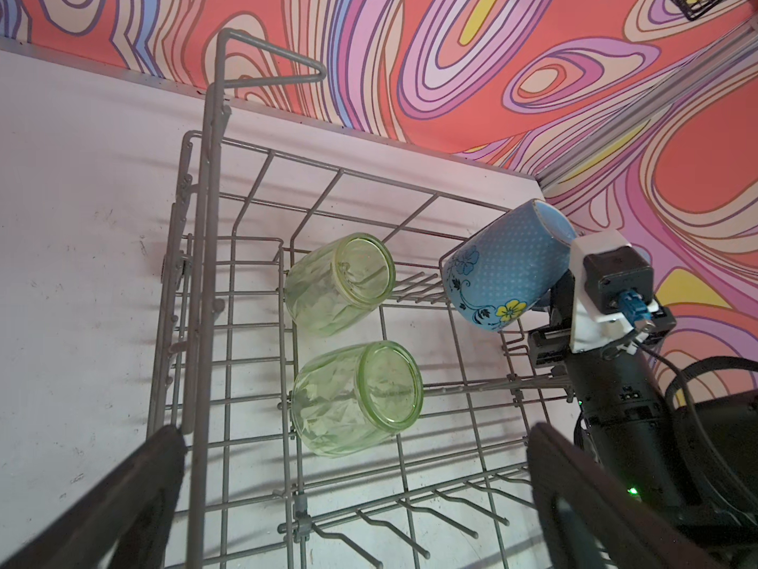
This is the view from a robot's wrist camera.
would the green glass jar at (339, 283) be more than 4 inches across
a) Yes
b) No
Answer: b
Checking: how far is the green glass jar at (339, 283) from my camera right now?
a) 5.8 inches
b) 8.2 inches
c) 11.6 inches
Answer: c
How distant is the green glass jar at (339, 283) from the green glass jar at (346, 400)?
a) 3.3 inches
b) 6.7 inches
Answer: a
